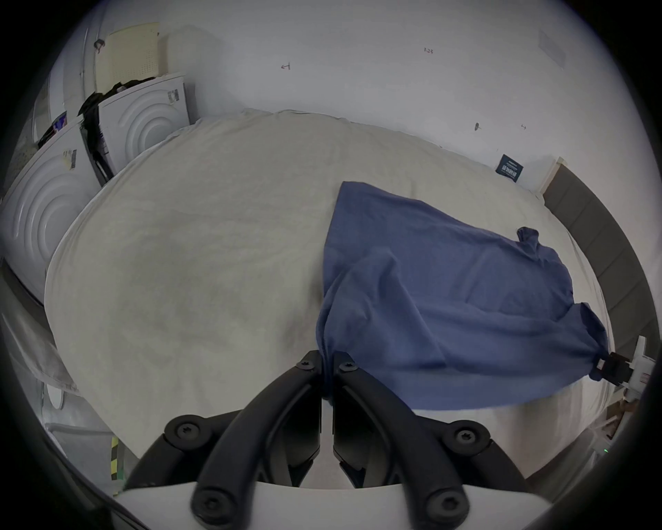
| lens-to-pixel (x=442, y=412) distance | 145 mm. |
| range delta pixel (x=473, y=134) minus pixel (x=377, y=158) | 231 mm. |
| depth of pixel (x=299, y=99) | 751 mm. |
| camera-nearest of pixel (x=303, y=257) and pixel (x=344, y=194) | Pixel (x=303, y=257). |
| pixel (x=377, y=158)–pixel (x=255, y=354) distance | 489 mm. |
